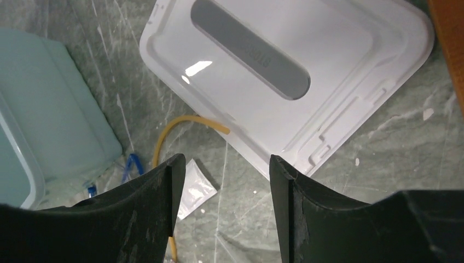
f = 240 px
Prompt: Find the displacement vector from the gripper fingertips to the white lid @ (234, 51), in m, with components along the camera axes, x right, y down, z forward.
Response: (0.004, -0.108, 0.120)

